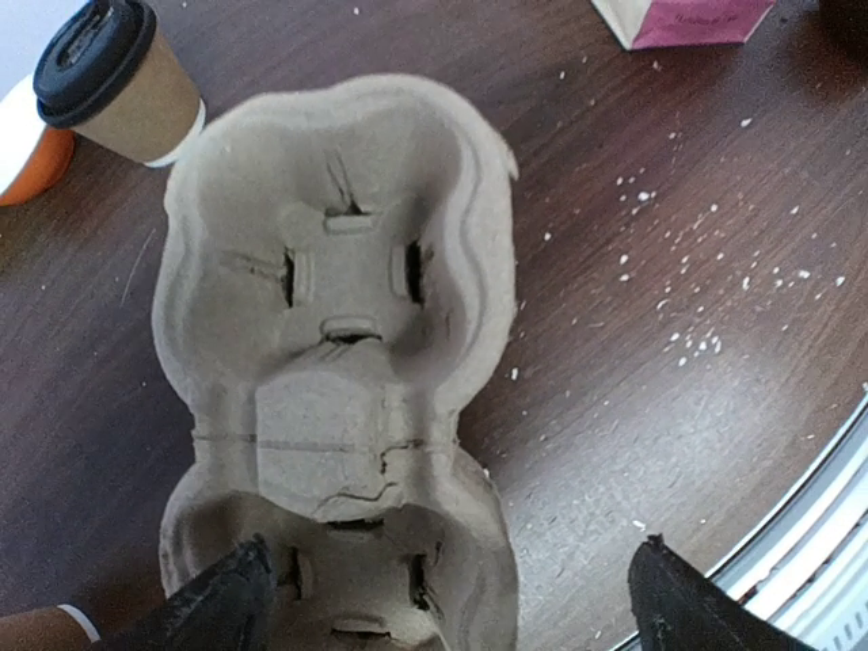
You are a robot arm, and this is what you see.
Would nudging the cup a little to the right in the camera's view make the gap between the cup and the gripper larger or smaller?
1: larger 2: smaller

2

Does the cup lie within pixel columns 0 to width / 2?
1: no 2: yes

2

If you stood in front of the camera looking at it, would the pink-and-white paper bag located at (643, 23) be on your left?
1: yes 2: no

1

